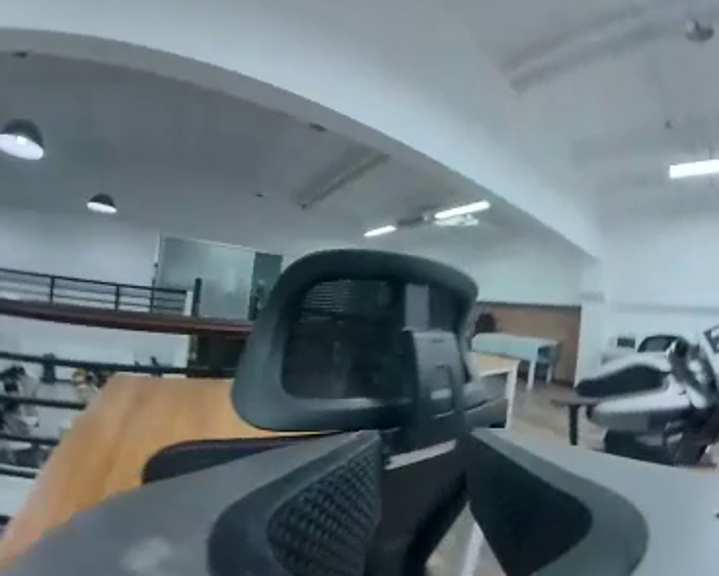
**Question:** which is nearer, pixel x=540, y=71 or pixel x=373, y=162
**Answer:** pixel x=540, y=71

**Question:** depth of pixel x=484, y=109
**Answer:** 2.23 m

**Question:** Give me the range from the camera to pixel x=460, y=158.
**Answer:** 2.02 m

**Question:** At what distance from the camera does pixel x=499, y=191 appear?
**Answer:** 2.26 m

